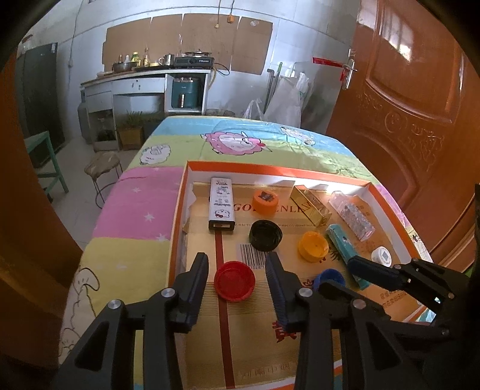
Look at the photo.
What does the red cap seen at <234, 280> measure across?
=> approximately 0.030 m
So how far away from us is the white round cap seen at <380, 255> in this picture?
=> approximately 0.166 m
